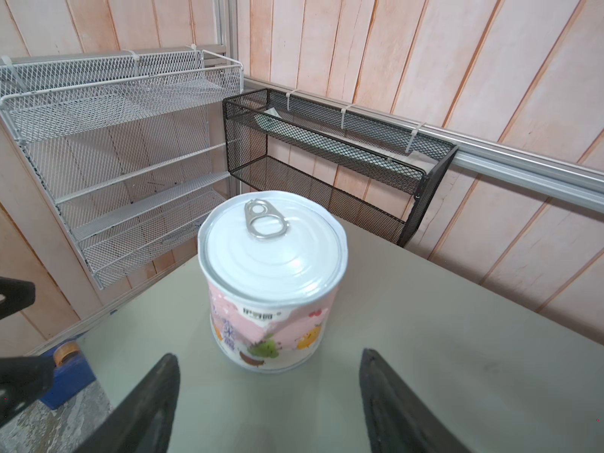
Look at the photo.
- Find the distance between the surface at [76, 403] and the camera. Use a full sentence.
- The z-distance from the camera to the surface at [76, 403] is 37.7 cm.
- Please determine whether the surface at [87, 41] is closer to the camera than the surface at [338, 422]. (yes/no)
- no
- Estimate the extra distance from the camera to the surface at [73, 188] compared with the surface at [292, 379]. Use a full sentence.
- With the surface at [292, 379] set to zero depth, the surface at [73, 188] sits at 24.2 cm.
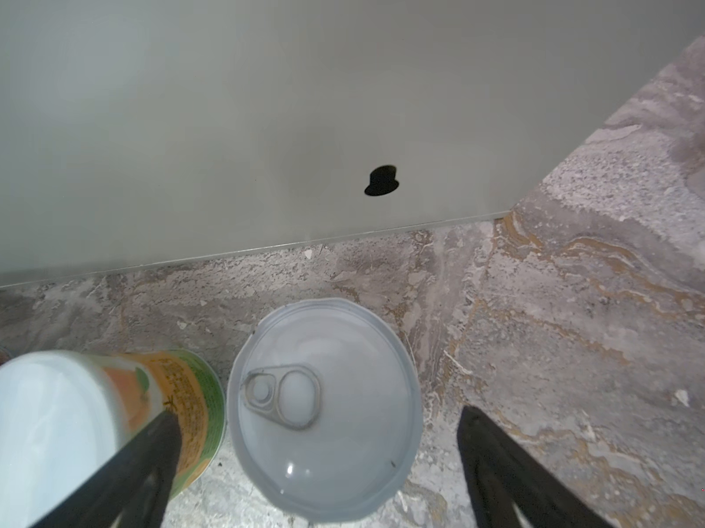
- Find the distance between the surface at [564, 60] and the camera. Use a full sentence.
- The z-distance from the camera to the surface at [564, 60] is 8.0 cm.
- Please determine whether the surface at [75, 329] is closer to the camera than the surface at [50, 136]. (yes/no)
- no
- Estimate the extra distance from the camera to the surface at [604, 133] compared with the surface at [99, 79]. Use a full sentence.
- With the surface at [99, 79] set to zero depth, the surface at [604, 133] sits at 13.8 cm.
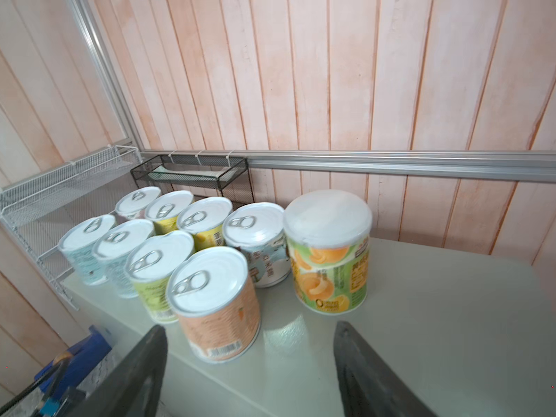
- Find the distance between the surface at [64, 24] and the camera. Use a full sentence.
- The z-distance from the camera to the surface at [64, 24] is 53.5 cm.
- Please determine whether the surface at [344, 209] is closer to the camera than the surface at [219, 45]. (yes/no)
- yes
